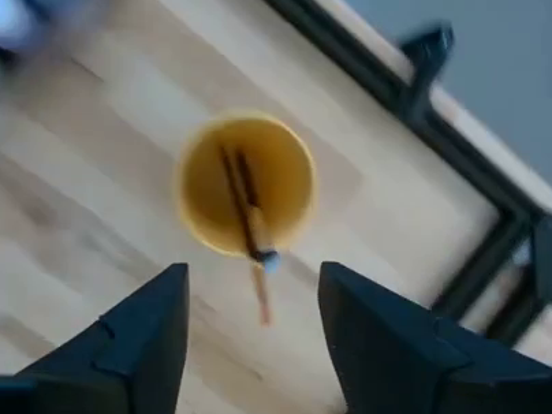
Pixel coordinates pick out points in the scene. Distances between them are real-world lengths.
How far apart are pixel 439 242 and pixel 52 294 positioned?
0.325m

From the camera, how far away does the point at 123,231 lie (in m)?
0.342

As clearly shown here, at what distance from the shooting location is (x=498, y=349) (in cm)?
6.9

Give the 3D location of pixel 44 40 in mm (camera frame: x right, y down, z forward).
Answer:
(-143, -103, 260)

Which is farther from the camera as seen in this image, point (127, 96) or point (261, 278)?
point (261, 278)

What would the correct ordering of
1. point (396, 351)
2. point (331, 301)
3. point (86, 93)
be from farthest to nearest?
point (86, 93), point (331, 301), point (396, 351)

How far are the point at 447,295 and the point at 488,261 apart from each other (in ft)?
0.143

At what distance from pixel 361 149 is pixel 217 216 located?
0.446ft

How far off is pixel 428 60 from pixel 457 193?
4.63 inches

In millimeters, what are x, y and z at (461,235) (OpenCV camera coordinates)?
(158, 25, 406)

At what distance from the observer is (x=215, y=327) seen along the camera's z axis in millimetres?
365

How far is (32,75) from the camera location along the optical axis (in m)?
0.317

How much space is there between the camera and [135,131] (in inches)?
13.30

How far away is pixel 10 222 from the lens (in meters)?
0.322

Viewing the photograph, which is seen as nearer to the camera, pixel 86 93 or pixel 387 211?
pixel 86 93

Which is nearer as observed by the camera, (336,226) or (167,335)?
(167,335)

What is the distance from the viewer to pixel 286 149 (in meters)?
0.297

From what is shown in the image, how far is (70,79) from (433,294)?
0.349 meters

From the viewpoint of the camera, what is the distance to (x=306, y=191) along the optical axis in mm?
284

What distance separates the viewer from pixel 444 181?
398 millimetres

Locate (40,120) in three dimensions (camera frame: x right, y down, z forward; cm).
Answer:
(-17.9, -6.6, 32.1)

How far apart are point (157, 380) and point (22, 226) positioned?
307mm

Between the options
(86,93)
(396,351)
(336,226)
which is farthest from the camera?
(336,226)
